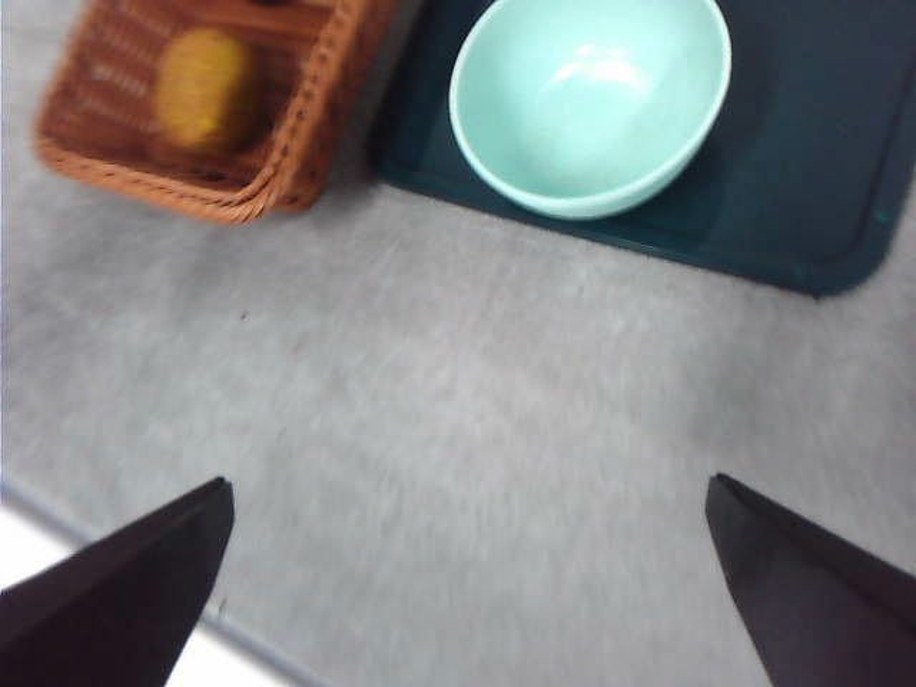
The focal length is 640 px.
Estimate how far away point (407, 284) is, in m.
0.349
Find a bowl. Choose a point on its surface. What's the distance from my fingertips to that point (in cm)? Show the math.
Where the fingertips would meet: pixel (474, 496), depth ≈ 12.3 cm
Bowl: pixel (590, 100), depth ≈ 33.0 cm
Forward = object depth − fingertip depth = 33.0 − 12.3 = 20.7 cm
Right of the fingertips ≈ 6.0 cm
Down from the fingertips ≈ -15.2 cm
Distance = √(forward² + right² + down²) = √(20.7² + 6.0² + (-15.2)²) = 26.4 cm
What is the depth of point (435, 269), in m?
0.346
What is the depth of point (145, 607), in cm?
9.5
